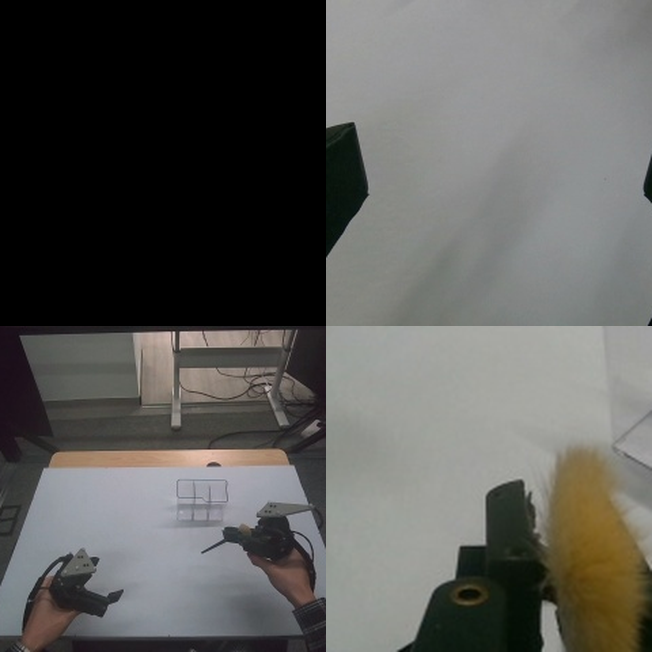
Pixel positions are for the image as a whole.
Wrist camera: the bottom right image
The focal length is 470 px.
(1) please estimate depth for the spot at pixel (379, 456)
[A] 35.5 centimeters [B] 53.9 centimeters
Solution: A
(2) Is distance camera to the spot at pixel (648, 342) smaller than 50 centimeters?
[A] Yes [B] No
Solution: A
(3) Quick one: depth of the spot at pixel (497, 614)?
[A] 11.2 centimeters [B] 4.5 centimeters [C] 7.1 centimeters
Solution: C
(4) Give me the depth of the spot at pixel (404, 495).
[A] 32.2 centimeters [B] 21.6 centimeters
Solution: A
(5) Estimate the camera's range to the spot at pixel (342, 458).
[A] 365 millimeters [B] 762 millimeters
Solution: A
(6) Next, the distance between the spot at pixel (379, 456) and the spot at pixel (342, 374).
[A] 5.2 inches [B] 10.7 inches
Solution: A
